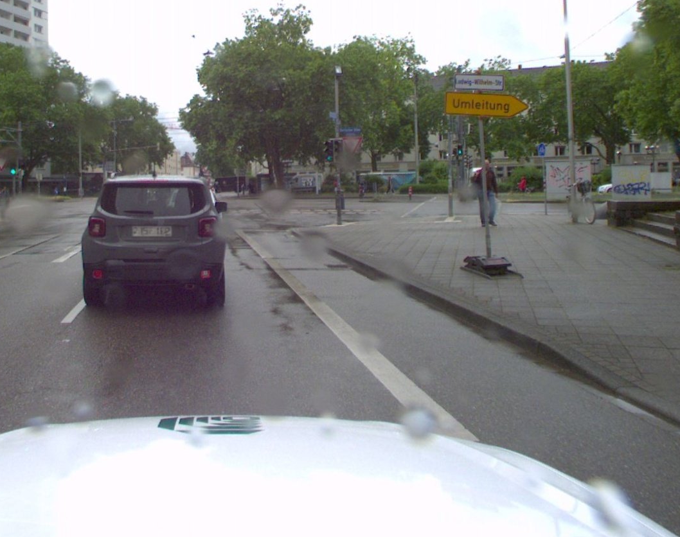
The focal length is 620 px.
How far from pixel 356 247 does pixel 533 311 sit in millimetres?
7123

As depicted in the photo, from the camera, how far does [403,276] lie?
994 centimetres

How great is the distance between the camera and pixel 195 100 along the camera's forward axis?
66.7m

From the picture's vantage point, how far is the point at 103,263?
22.6 feet

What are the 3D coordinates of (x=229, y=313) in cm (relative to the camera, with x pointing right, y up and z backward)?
(-134, -51, -717)

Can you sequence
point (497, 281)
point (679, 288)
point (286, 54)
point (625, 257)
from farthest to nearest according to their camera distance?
1. point (286, 54)
2. point (625, 257)
3. point (497, 281)
4. point (679, 288)

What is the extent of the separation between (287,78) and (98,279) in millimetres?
56629

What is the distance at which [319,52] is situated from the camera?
201 feet

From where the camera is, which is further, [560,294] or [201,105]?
[201,105]

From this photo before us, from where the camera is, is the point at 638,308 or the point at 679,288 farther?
the point at 679,288

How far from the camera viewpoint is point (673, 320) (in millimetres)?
6847

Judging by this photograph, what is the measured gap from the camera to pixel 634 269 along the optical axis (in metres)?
10.0

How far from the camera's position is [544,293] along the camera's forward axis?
828 centimetres

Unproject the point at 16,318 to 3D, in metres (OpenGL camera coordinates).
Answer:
(-3.75, -0.62, -6.70)

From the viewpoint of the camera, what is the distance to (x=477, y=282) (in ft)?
31.5

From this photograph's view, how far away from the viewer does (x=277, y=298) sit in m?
8.50

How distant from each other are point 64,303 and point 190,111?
62221 millimetres

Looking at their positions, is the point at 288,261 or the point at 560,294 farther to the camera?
the point at 288,261

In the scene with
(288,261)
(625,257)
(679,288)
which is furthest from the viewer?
(288,261)

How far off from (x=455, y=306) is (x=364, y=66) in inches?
2380

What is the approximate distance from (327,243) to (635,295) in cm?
809

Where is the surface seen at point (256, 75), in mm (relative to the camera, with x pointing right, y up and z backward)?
(-8758, 19338, -61485)

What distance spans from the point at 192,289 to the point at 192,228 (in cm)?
68
